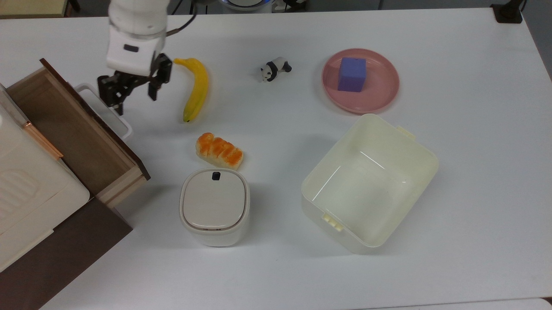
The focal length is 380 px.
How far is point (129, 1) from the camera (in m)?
0.534
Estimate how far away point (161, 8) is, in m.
0.565
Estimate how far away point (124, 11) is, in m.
0.553
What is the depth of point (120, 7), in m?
0.550
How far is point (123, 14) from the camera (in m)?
0.558
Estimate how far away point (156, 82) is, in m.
0.755
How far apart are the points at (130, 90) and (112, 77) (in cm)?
4.3
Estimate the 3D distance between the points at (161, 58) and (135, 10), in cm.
18.6
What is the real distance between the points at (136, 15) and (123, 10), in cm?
1.8
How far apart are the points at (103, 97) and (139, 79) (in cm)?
7.3
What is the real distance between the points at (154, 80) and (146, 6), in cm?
20.9
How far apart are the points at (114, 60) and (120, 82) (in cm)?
11.3
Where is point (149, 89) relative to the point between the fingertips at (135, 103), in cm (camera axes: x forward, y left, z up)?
0.9, -2.5, 2.9
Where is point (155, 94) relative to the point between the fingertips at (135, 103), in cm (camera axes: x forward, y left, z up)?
0.6, -3.8, 1.9
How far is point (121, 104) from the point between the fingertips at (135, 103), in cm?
5.0
